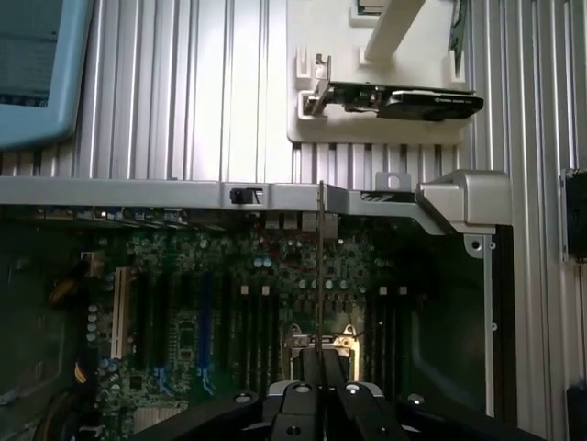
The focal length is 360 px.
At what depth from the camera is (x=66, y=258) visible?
1.088ft

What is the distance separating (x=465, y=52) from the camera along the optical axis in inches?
16.59

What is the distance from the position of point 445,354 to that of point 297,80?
0.301 metres

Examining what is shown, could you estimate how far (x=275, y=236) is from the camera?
0.373 metres

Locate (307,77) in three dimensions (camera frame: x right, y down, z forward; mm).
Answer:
(16, -155, 379)

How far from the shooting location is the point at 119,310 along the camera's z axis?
13.65 inches

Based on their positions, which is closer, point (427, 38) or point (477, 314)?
point (477, 314)

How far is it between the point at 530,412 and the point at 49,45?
0.642 metres

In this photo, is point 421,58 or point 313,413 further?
point 421,58

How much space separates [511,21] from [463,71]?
119 millimetres

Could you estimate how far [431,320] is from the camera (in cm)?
33.4

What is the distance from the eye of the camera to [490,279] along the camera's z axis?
0.226m

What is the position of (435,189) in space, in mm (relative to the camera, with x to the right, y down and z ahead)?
(92, -23, 233)

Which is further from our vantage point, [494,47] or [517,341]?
[494,47]

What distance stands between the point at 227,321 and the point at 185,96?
24.6 cm

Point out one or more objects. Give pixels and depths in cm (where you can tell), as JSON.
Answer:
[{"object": "motherboard", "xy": [230, 304], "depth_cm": 36.5}, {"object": "ram", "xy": [318, 266]}]

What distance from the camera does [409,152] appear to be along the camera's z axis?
0.410m

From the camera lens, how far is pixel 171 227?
0.368 meters
